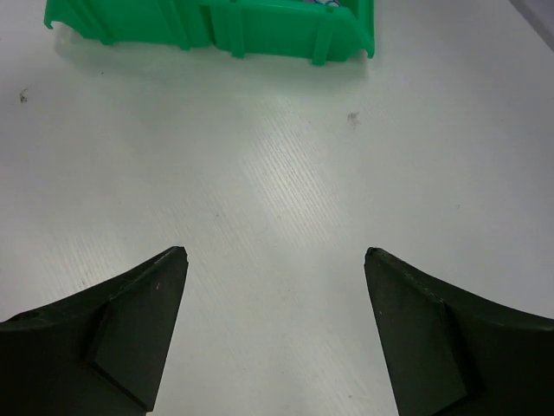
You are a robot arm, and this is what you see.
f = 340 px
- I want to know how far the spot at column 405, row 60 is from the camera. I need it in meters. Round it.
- Roughly 0.39 m from the viewpoint.
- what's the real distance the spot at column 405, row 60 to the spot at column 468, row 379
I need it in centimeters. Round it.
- I'd say 39 cm.
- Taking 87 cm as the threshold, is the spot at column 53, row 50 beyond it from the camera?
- No
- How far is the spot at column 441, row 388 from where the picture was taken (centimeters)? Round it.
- Depth: 8 cm.
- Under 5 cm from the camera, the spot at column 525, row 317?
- No
